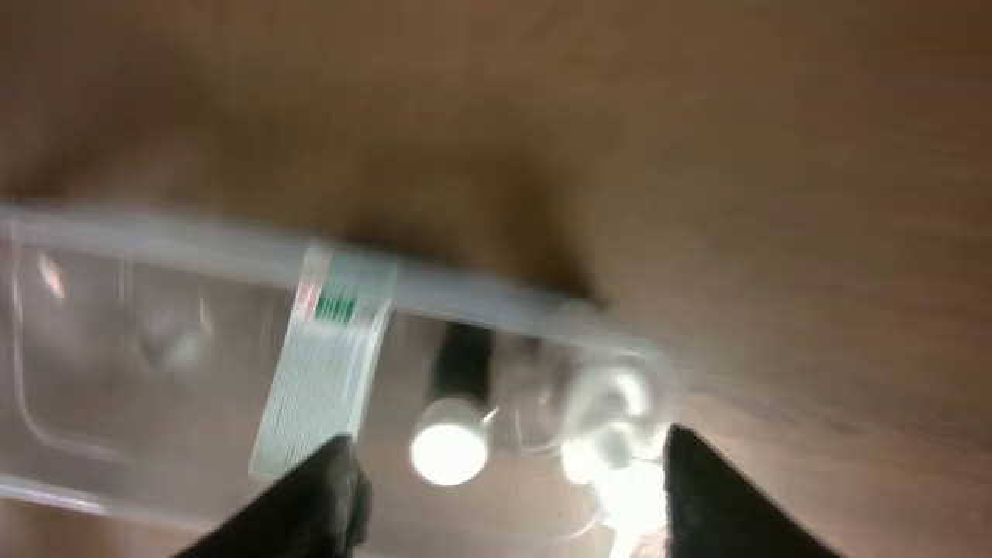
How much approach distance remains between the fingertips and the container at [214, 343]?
around 19.8 centimeters
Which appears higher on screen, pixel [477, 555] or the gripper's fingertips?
the gripper's fingertips
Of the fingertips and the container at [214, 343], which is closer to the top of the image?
the container at [214, 343]
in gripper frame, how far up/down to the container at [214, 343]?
down by 9.9 centimeters
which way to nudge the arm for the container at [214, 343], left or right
left
